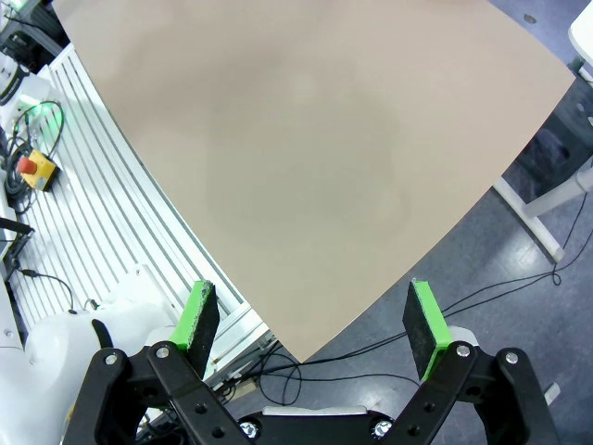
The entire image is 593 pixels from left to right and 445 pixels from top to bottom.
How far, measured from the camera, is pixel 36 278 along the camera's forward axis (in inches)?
25.01

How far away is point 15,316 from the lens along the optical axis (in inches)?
24.48

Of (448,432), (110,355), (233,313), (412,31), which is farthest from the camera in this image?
(448,432)

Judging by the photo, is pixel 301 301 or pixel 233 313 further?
pixel 233 313

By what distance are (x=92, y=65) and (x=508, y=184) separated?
143.8cm

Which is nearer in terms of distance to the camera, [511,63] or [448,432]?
[511,63]

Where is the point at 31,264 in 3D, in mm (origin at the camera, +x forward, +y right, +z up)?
(645, -664, -85)

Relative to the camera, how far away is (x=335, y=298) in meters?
0.372

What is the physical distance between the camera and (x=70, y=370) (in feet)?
1.004

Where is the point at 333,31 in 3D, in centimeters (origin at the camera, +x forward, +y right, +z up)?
(43.6, 5.2, 29.7)

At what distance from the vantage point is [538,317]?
3.532 feet

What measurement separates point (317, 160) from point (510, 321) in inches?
45.74

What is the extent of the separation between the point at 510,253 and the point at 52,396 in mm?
1429

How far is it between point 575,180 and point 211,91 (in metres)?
0.958

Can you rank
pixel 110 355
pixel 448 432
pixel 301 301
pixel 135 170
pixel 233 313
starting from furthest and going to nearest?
pixel 448 432 → pixel 135 170 → pixel 233 313 → pixel 301 301 → pixel 110 355

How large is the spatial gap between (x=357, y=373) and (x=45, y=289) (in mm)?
1079

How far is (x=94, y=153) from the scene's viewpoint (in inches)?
25.87

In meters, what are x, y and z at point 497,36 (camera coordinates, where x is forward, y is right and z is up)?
(0.393, 0.311, 0.302)

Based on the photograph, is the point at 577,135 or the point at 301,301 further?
the point at 577,135

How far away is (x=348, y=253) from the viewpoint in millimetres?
379

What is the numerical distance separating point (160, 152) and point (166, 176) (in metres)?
0.041

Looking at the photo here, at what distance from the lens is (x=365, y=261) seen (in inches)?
14.72

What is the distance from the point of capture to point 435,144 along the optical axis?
15.07 inches
